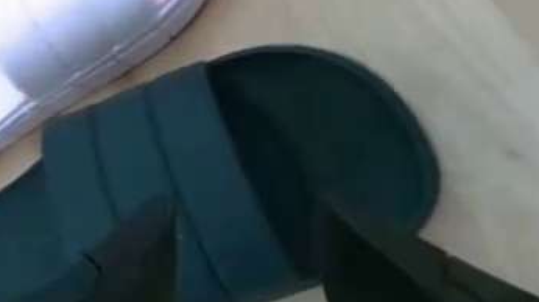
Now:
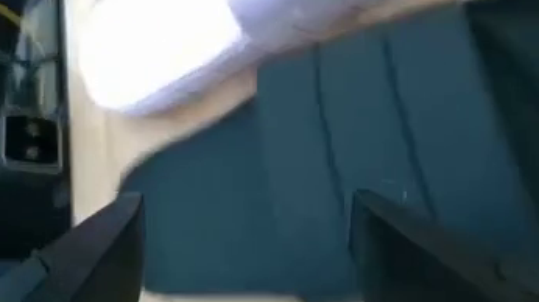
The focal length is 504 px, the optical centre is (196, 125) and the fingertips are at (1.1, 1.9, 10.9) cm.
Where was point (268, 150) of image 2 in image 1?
[59, 209]
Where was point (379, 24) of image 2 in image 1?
[145, 84]
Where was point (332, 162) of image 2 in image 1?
[115, 215]
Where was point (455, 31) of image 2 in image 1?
[203, 92]
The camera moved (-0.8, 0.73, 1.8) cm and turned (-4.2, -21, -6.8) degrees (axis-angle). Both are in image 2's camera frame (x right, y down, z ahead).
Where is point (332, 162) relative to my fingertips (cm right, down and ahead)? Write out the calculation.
In image 1: (115, 215)
Lens distortion: small
Without the rotation = (115, 215) rotated by (4.2, 21, 6.8) degrees = (293, 178)
Shift in x = 293 - 332 = -39 px
Pixels from centre = 293 - 196 = 97 px
Depth = (focal length * move right - pixels from centre * move ahead) / shift = (504 * (-0.8) - 97 * 1.8) / (-39) = (-403.2 - 174.6) / (-39) = -577.8 / (-39) = 14.8 cm
Right of the camera = (x - centre x) * depth / focal length = (332 - 196) * 14.8 / 504 = 4.0 cm
Down from the camera = (y - centre y) * depth / focal length = (162 - 125) * 14.8 / 504 = 1.1 cm
From the fingertips = (right, down, depth) - fingertips = (4.0, 1.1, 14.8) - (1.1, 1.9, 10.9) = (2.9, -0.8, 3.9) cm
If I closed now, would that point be between the fingertips? no
